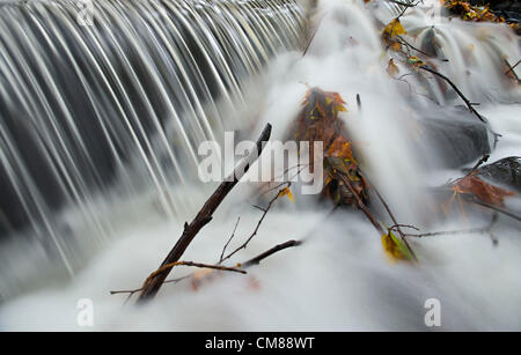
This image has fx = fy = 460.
depth gap the autumn leaf seen at x=481, y=190 vs the yellow leaf seen at x=395, y=248	28 centimeters
camera range to the wet rock seen at x=455, y=137	184 centimeters
lens-to-point at x=0, y=94 distance	132 centimeters
